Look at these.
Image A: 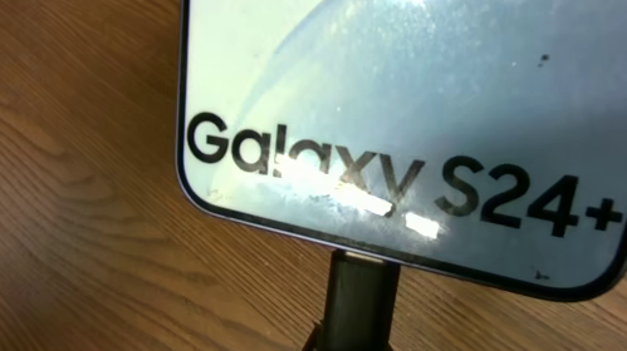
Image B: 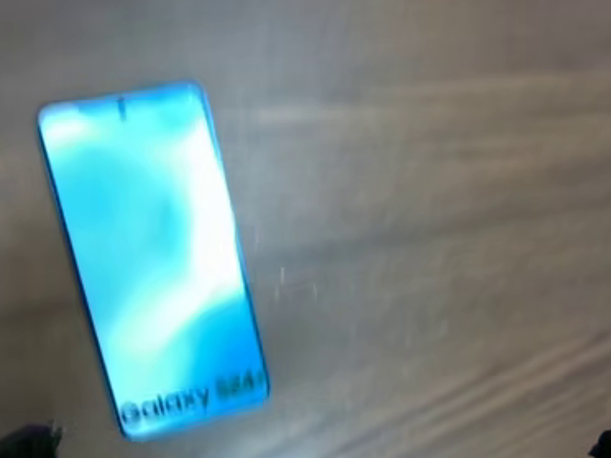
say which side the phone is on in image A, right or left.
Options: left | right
right
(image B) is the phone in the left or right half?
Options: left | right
left
